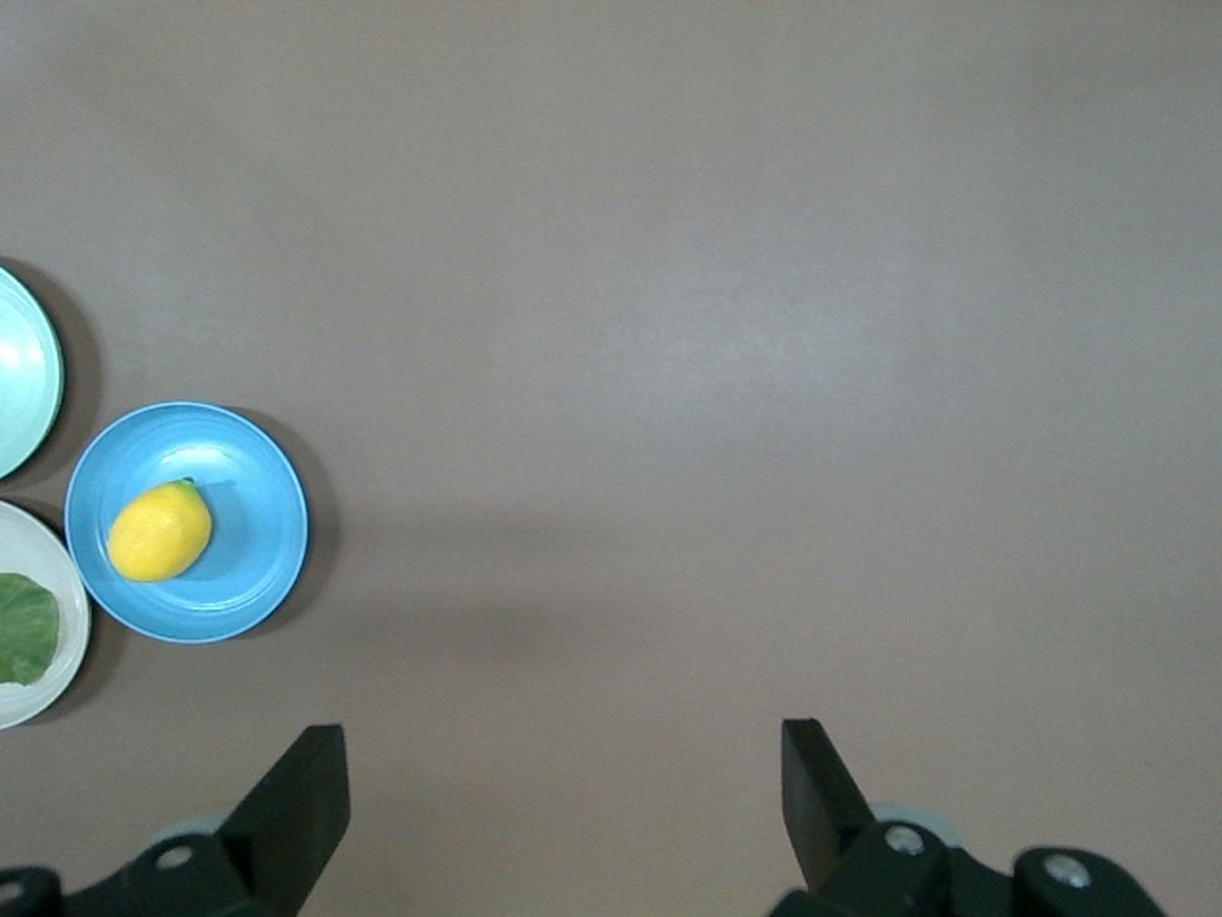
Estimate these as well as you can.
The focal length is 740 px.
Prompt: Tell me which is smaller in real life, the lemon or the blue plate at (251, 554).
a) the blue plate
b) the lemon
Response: b)

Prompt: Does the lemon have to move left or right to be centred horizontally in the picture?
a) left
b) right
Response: b)

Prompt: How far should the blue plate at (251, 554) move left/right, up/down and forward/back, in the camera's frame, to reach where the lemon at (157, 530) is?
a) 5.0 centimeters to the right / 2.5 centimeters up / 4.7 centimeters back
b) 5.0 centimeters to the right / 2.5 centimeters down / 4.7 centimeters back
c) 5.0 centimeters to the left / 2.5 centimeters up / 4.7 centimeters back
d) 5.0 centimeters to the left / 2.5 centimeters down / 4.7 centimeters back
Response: c)

